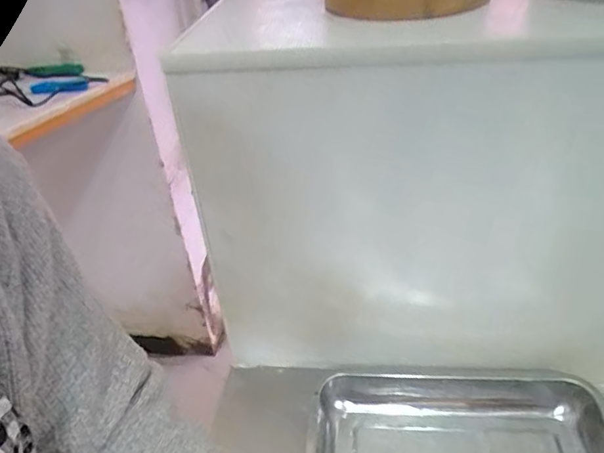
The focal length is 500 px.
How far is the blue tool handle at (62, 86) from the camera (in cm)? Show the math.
Endpoints: (29, 88), (88, 84)
Actual size ≈ 12.5 cm
Size in pixels = sqrt((88 - 29)^2 + (88 - 84)^2) = 59 px
Depth = focal length * actual size / size in pixels = 500 * 12.5 / 59 = 105.9 cm
